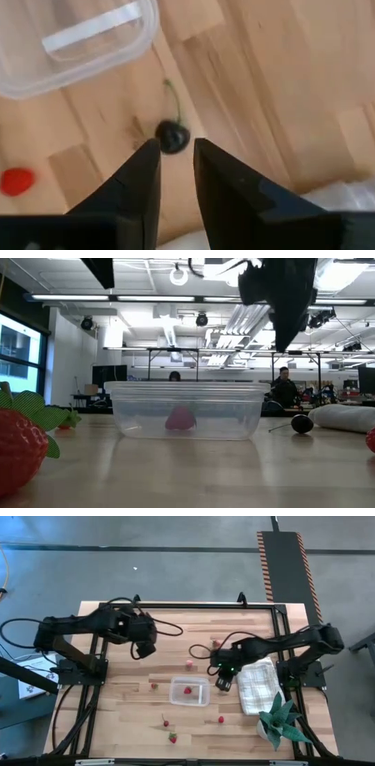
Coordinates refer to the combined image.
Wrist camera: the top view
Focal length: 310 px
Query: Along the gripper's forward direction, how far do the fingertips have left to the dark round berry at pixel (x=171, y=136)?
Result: 0.105m.
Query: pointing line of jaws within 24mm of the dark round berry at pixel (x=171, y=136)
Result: No.
